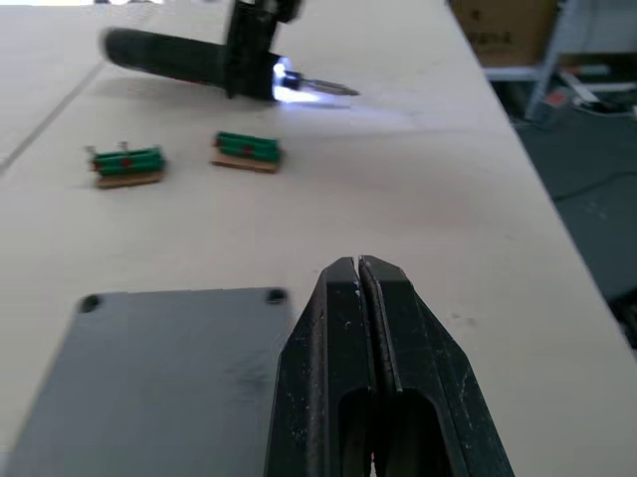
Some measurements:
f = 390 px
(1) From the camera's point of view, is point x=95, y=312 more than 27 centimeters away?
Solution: No.
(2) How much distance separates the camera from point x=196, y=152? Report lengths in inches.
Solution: Point x=196, y=152 sits about 11.3 inches away.
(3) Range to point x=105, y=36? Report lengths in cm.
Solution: Close to 32.9 centimeters.
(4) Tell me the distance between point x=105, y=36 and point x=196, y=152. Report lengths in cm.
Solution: Estimated: 15.0 centimeters.
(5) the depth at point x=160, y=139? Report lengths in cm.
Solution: I'd estimate 29.9 centimeters.
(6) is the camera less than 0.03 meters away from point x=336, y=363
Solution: No.
